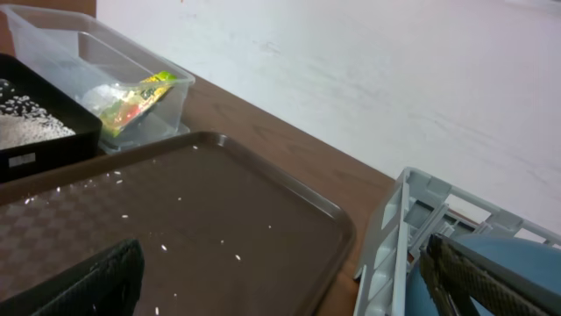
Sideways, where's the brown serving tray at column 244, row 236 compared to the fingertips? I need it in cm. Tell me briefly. Approximately 4.0 cm left.
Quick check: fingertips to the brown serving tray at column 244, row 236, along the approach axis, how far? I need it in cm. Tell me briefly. Estimated 18.8 cm.
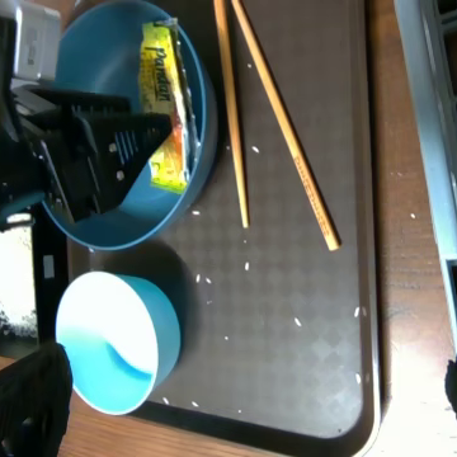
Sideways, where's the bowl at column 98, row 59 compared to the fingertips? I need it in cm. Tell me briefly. Approximately 14.2 cm left.
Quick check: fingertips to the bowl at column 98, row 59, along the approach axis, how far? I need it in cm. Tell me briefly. Estimated 32.5 cm.
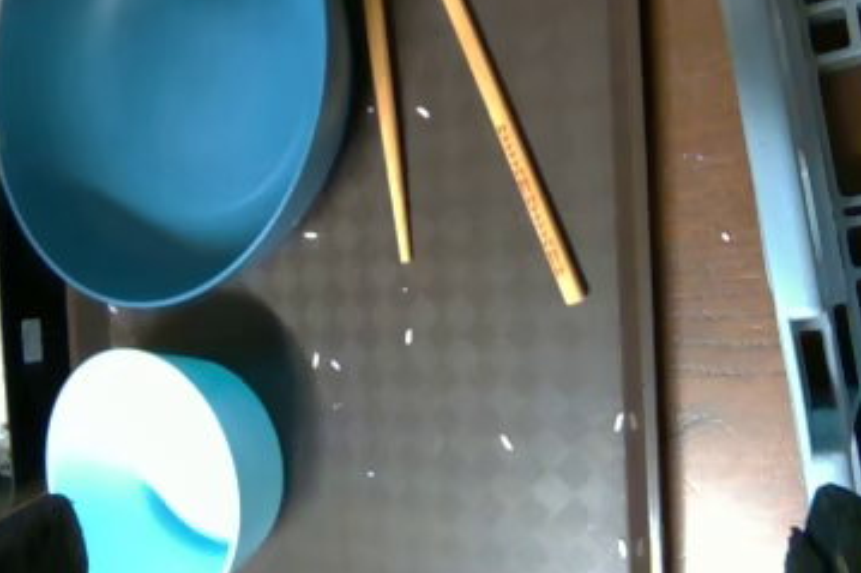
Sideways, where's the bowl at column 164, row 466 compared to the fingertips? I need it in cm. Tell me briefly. Approximately 13.4 cm left.
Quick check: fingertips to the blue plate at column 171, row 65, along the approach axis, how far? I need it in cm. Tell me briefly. Estimated 31.1 cm.
